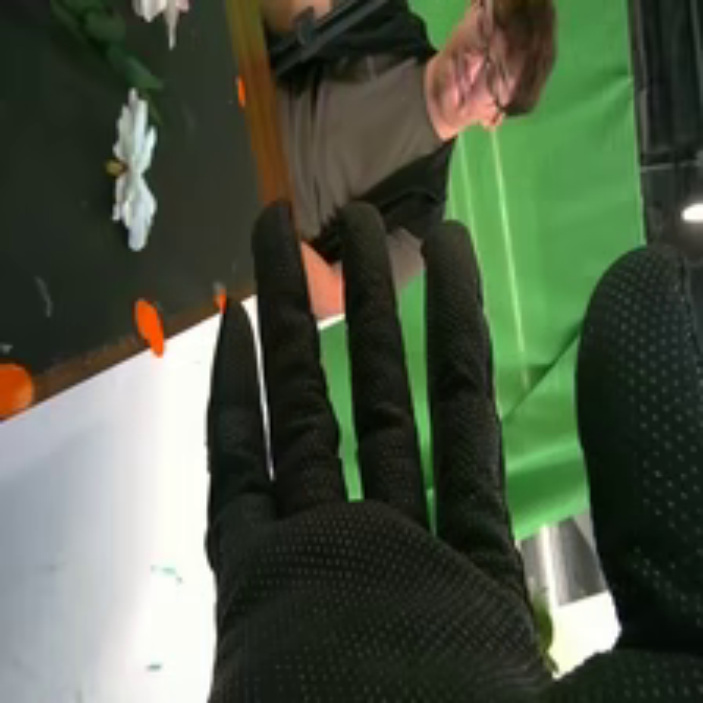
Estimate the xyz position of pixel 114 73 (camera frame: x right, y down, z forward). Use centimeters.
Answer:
(-14.0, -9.0, 20.4)

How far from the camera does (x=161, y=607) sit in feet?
0.601

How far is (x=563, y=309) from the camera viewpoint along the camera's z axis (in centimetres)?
152.4

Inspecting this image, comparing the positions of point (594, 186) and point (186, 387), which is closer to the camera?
point (186, 387)

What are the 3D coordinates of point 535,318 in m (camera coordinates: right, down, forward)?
(0.784, -0.074, 1.536)

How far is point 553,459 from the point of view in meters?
1.590

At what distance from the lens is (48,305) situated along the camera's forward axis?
5.87 inches

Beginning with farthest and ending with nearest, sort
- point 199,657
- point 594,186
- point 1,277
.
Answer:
point 594,186 > point 199,657 > point 1,277

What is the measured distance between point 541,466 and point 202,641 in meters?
1.693

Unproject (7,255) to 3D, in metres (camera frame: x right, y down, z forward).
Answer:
(-0.135, -0.020, 0.137)

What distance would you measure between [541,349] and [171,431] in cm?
162.8

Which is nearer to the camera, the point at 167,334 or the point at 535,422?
the point at 167,334

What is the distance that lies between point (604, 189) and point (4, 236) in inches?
70.89

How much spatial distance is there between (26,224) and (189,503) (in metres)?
0.113

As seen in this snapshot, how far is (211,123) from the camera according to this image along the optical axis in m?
0.311

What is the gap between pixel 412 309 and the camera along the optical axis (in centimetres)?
138.9

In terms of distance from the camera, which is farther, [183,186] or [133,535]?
[183,186]

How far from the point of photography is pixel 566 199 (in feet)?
4.842

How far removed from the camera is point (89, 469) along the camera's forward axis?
0.515 feet

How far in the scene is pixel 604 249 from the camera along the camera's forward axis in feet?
4.871

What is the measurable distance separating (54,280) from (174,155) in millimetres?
115

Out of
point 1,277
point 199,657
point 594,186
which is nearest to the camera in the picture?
point 1,277

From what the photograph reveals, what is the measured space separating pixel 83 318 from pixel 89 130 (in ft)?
0.195
